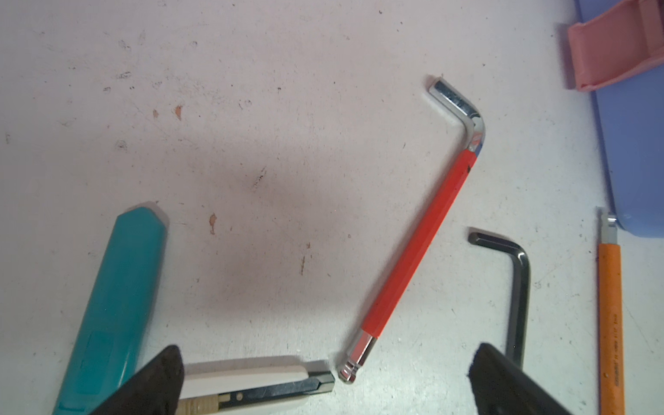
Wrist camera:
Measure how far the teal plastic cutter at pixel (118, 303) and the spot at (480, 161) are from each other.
Looks like 23.0 cm.
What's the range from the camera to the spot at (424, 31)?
It's 20.5 cm away.
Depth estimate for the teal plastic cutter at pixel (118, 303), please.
The depth is 14.1 cm.
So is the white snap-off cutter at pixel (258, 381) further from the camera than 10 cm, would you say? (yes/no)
Yes.
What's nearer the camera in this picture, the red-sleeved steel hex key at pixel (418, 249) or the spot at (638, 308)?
The nearer one is the red-sleeved steel hex key at pixel (418, 249).
